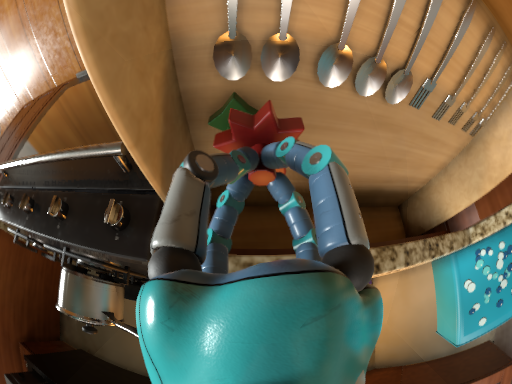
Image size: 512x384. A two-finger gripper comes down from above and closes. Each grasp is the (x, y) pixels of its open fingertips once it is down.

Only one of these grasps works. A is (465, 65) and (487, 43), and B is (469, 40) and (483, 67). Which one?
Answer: B

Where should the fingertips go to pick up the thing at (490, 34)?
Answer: [[469, 51], [480, 64]]

